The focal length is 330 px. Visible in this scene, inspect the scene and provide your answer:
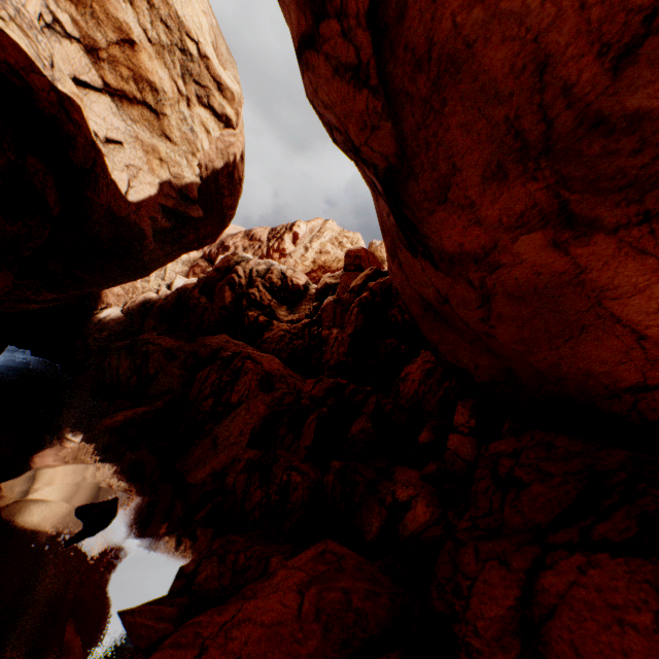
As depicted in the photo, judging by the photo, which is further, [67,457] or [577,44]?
[67,457]

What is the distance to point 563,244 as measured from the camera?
564cm

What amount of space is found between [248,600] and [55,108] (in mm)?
15185

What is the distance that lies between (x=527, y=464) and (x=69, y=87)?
18.3 meters

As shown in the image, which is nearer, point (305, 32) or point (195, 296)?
point (305, 32)

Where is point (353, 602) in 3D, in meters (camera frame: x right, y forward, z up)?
(0.59, 8.00, -6.64)

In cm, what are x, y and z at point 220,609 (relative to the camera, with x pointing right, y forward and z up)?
(-278, 844, -716)

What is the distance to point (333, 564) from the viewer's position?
923 cm

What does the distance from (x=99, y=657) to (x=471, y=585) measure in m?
8.92

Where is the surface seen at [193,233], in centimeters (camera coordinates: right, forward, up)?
(-924, 2231, 652)

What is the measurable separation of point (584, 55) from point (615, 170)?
156cm

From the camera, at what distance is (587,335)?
6484 mm

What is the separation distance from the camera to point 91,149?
41.5 feet

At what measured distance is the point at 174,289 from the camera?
131 feet

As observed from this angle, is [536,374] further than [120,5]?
No

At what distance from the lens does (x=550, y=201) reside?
5203 millimetres

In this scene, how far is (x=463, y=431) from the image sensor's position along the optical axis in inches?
460

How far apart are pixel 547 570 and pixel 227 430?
706 inches

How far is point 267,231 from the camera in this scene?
4338cm

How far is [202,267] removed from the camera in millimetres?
43750

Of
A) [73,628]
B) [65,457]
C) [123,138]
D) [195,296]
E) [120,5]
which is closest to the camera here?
[73,628]

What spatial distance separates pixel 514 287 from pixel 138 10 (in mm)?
18707

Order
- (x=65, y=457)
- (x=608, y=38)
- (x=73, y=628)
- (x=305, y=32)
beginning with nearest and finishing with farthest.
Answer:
1. (x=608, y=38)
2. (x=305, y=32)
3. (x=73, y=628)
4. (x=65, y=457)
